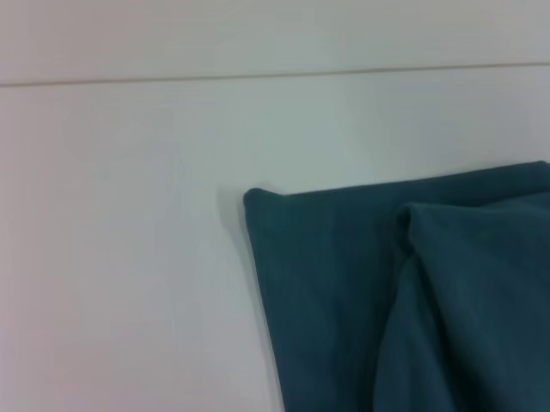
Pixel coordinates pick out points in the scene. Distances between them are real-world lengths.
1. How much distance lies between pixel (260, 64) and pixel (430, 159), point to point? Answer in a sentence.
Measured in 3D, the distance from pixel (260, 64) to pixel (430, 159) is 11.2cm.
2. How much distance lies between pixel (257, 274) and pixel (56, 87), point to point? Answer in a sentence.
Measured in 3D, the distance from pixel (257, 274) to pixel (56, 87) is 15.0cm.
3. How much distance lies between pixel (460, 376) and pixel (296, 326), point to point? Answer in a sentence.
Measured in 3D, the distance from pixel (460, 376) to pixel (296, 326) is 6.7cm.
